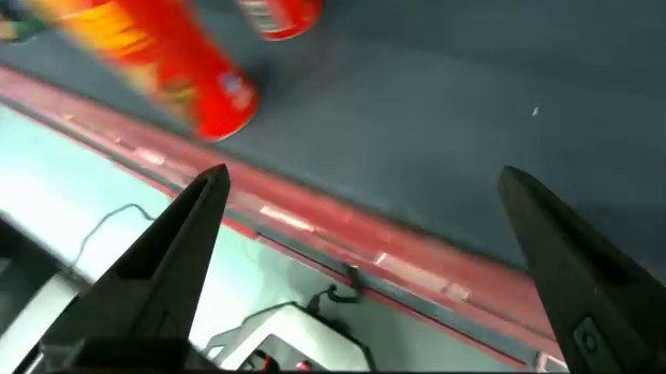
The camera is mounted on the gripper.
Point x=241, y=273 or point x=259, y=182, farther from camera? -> Point x=241, y=273.
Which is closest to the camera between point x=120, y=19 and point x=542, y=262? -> Point x=542, y=262.
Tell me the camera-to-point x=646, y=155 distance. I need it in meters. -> 0.206 metres.
